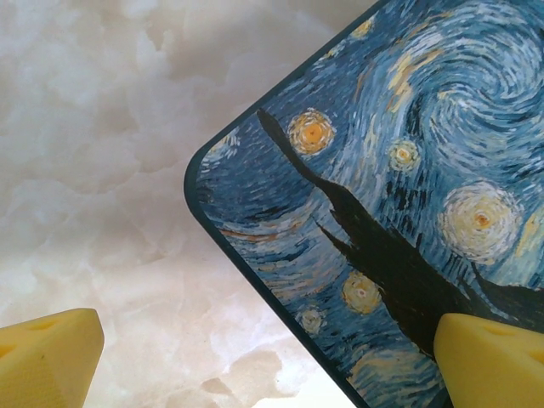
> I'm wondering how far the spot at <178, 395> is from the spot at <24, 167>. (Unit: mm) No need to be exact.
A straight line from the spot at <24, 167> to the spot at <178, 395> would be 138 mm long.
> I'm wondering how far the spot at <223, 59> is from the spot at <224, 21>. (Unit: mm) No need to be exact.
A straight line from the spot at <224, 21> to the spot at <223, 59> would be 20 mm long.
> I'm wondering how far the spot at <101, 46> is from the spot at <111, 196>. (Unit: mm) No need to be exact.
A straight line from the spot at <111, 196> to the spot at <101, 46> would be 79 mm long.
> Give the depth of the spot at <223, 59> relative to the camera. (Unit: mm) No need to be exact.
Judging by eye, the spot at <223, 59> is 172 mm from the camera.
> Tell me if the spot at <528, 382> is beyond 130 mm from the camera. Yes or no?
No.
> Depth to the spot at <224, 21>, please. (Unit: mm) No need to be exact.
The depth of the spot at <224, 21> is 174 mm.
